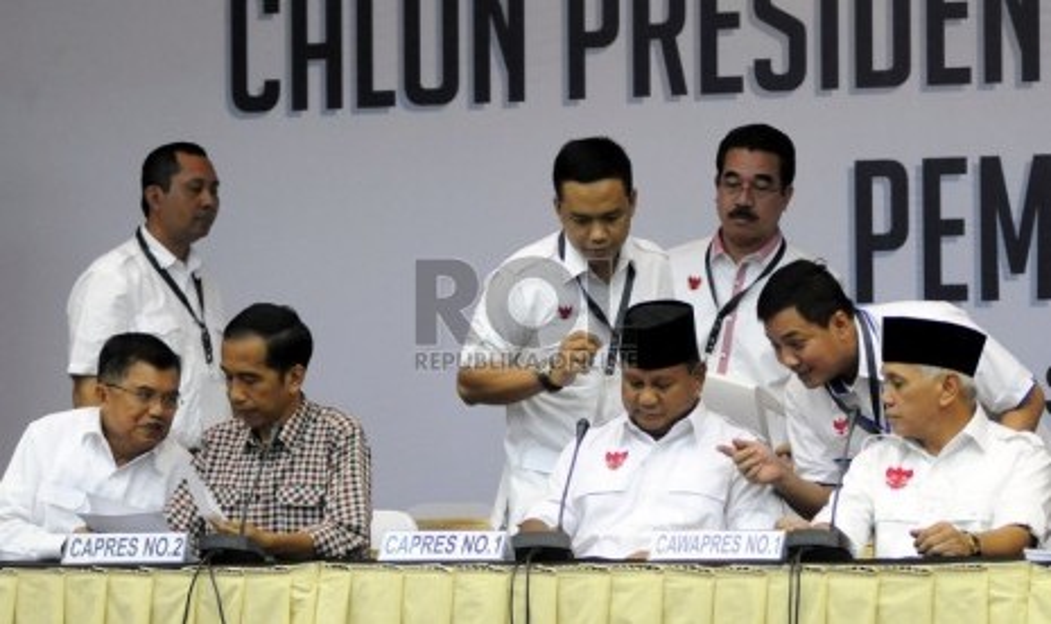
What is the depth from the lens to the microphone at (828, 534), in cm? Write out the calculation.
Edge pixels: (848, 412), (845, 560)
Real size across the line of sight ≈ 31.1 cm
Size in the image = sqrt((848 - 845)^2 + (560 - 412)^2) = 148 px
Focal length ≈ 5490 px
Distance = focal length * real size / size in the image = 5490 * 31.1 / 148 = 1153.6 cm
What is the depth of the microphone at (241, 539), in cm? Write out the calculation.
Edge pixels: (263, 447), (273, 562)
Real size across the line of sight ≈ 26.1 cm
Size in the image = sqrt((273 - 263)^2 + (562 - 447)^2) = 115 px
Distance = focal length * real size / size in the image = 5490 * 26.1 / 115 = 1246.0 cm
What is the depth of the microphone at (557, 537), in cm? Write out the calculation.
Edge pixels: (580, 418), (562, 561)
Real size across the line of sight ≈ 31.3 cm
Size in the image = sqrt((580 - 562)^2 + (561 - 418)^2) = 144 px
Distance = focal length * real size / size in the image = 5490 * 31.3 / 144 = 1193.3 cm
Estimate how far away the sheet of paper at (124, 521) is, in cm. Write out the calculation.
Edge pixels: (84, 523), (167, 522)
Real size across the line of sight ≈ 19.7 cm
Size in the image = sqrt((167 - 84)^2 + (523 - 522)^2) = 83 px
Distance = focal length * real size / size in the image = 5490 * 19.7 / 83 = 1303.0 cm
